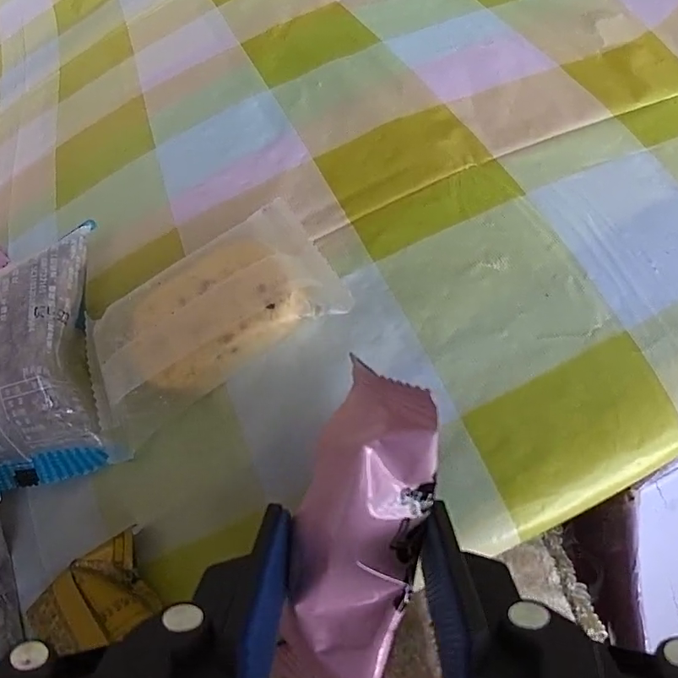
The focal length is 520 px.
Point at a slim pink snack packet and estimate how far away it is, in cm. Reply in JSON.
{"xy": [371, 490], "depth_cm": 10.3}
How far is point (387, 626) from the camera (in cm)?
10.6
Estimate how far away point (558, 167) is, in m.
0.159
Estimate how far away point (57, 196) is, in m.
0.207
